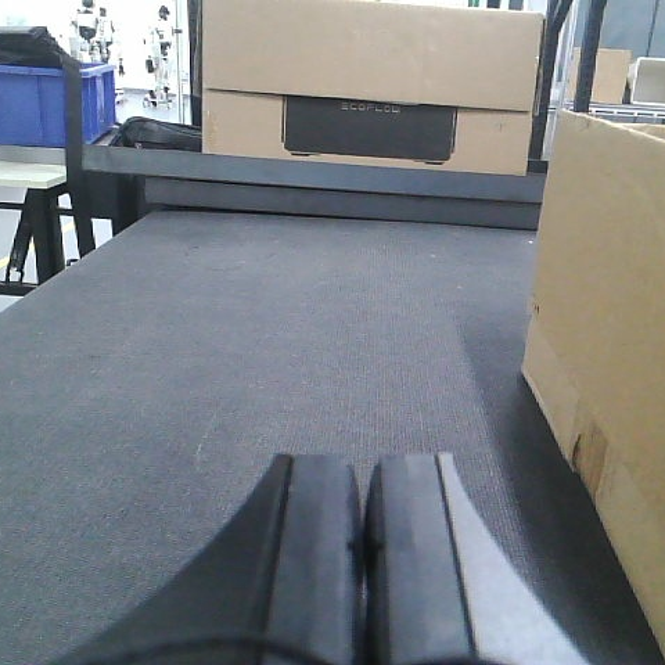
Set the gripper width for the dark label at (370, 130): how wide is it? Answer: 8.5 centimetres
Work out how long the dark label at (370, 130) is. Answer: 27.5 centimetres
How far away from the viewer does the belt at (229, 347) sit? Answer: 57.6 centimetres
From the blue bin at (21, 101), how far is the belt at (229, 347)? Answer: 105.7 centimetres
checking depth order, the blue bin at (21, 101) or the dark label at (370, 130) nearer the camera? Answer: The dark label
